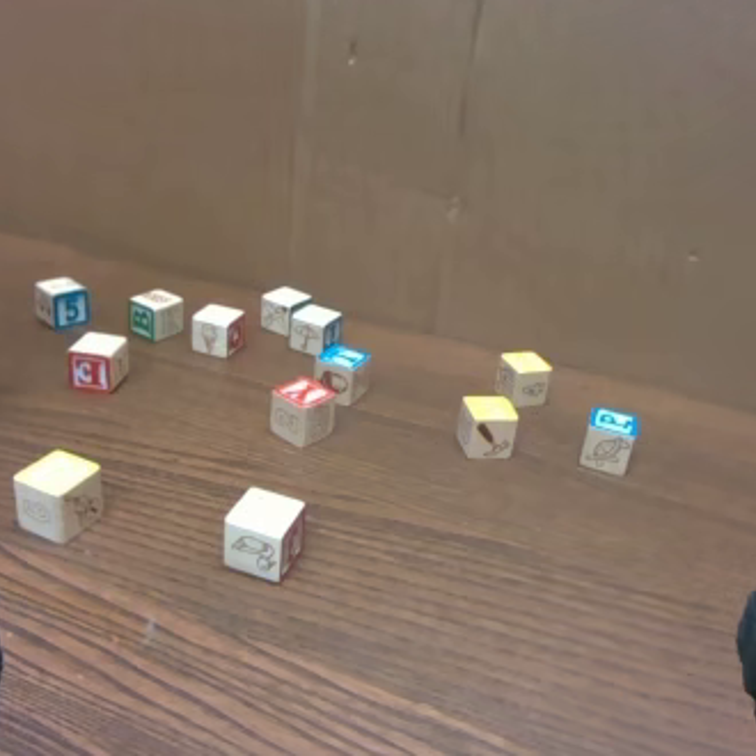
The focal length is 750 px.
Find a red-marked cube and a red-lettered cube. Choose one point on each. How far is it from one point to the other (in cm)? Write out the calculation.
Red-marked cube: at (305, 404), depth ~ 46.1 cm
Red-lettered cube: at (101, 351), depth ~ 49.4 cm
Offset in the image plane ~ 14.3 cm
Depth offset = 49.4 - 46.1 = 3.3 cm
Total distance = sqrt(offset in the image plane**2 + depth offset**2) = sqrt(14.3**2 + 3.3**2) = 14.7 cm
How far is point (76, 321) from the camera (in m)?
0.593
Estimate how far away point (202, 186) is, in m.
0.697
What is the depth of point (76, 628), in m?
0.323
